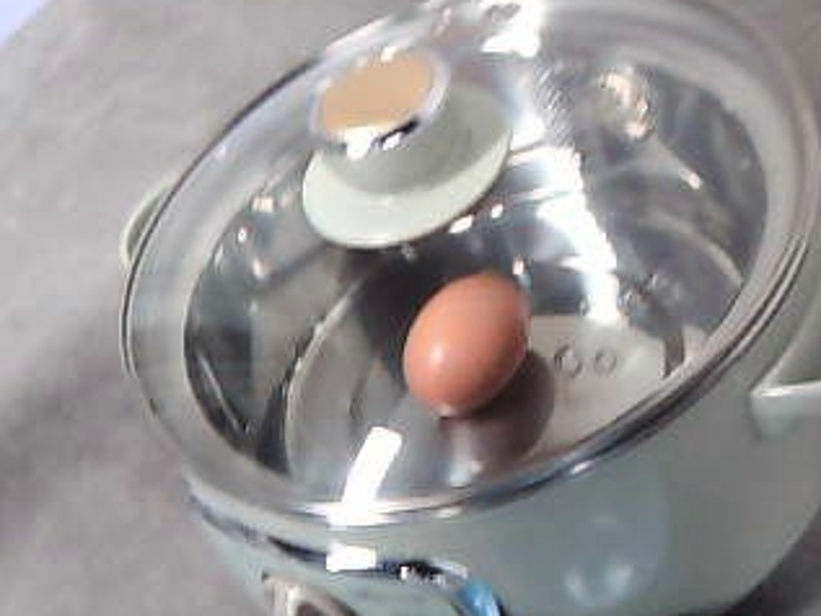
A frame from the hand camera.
Q1. If the lid were used as a stand-in for the size of the brown egg @ <467, 345>, would that overestimate or underestimate the size of the brown egg @ <467, 345>?
A1. overestimate

Q2. Should the robot plan a wider path for the lid than for the brown egg @ <467, 345>?
A2. yes

Q3. Which vertical edge of the frame is the closest one to the lid, left or right?
A3. right

